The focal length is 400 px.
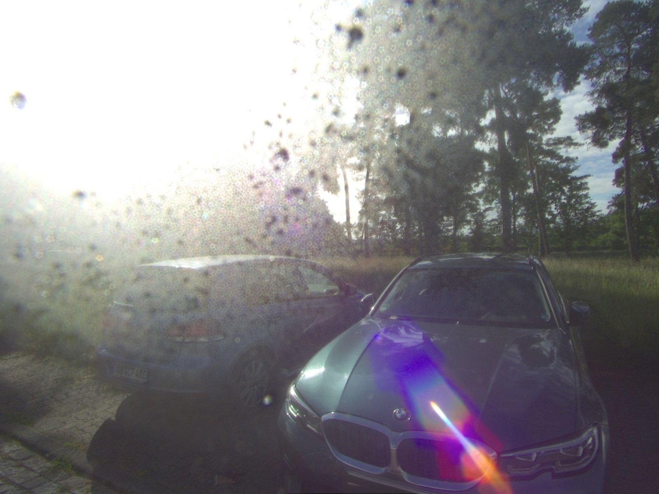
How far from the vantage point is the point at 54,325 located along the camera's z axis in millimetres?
6502

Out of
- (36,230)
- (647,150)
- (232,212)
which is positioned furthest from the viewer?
(36,230)

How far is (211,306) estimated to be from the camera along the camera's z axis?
3.56 m

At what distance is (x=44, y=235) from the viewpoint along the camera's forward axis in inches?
2259

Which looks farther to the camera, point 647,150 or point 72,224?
point 72,224

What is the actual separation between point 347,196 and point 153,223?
1718 centimetres

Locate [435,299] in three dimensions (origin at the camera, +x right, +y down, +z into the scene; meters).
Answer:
(1.16, 0.56, 4.44)

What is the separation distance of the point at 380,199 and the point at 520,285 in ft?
174

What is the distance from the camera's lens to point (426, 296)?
14.4 feet

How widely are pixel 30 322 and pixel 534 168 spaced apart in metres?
52.1

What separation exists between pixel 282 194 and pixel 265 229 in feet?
11.0

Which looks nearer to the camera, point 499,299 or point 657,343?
point 499,299

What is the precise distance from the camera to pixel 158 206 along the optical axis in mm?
27163

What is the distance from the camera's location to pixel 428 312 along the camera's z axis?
431 centimetres

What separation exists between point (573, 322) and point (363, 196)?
5127 centimetres

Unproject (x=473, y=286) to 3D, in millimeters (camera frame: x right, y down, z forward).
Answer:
(1253, 329, 3519)

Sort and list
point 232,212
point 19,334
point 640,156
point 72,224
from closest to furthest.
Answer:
point 19,334, point 232,212, point 640,156, point 72,224

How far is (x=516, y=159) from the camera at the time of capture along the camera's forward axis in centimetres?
1096

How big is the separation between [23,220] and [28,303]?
220 feet

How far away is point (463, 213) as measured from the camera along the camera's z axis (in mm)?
10482

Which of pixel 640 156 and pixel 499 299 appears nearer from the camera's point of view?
pixel 499 299

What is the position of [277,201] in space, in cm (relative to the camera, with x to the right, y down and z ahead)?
(-295, -251, 2298)

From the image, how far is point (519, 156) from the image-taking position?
10893 millimetres
